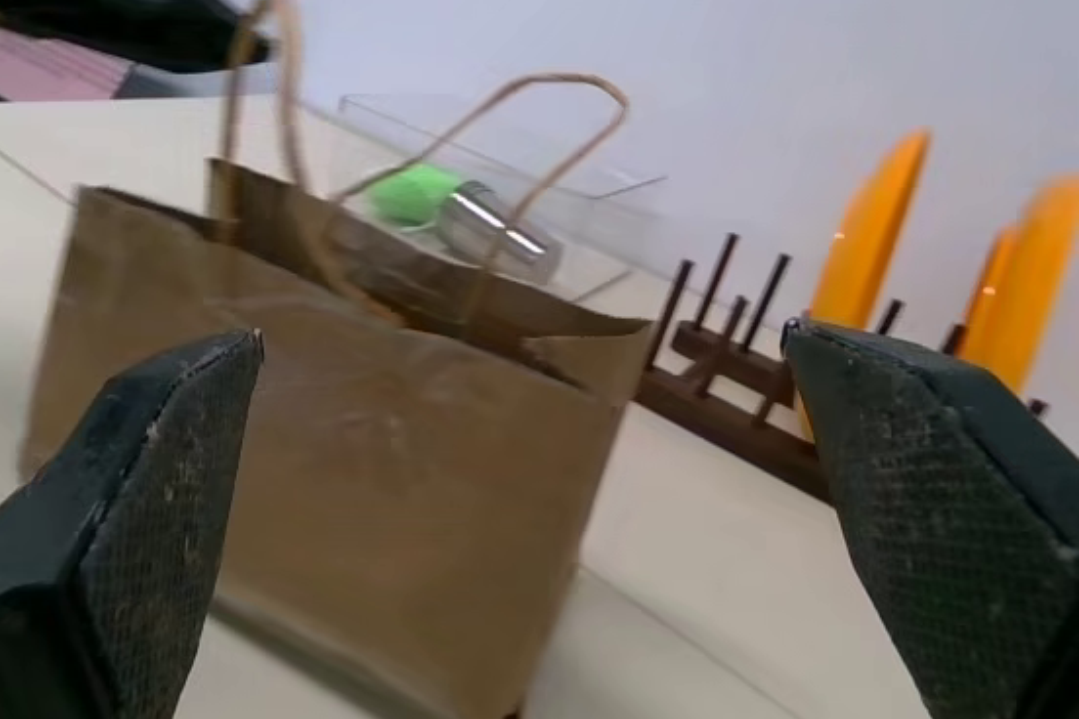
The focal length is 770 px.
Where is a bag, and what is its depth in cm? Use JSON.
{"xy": [438, 409], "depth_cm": 22.1}
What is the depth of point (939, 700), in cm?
7.2
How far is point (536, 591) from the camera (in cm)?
21.8
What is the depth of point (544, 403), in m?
0.211
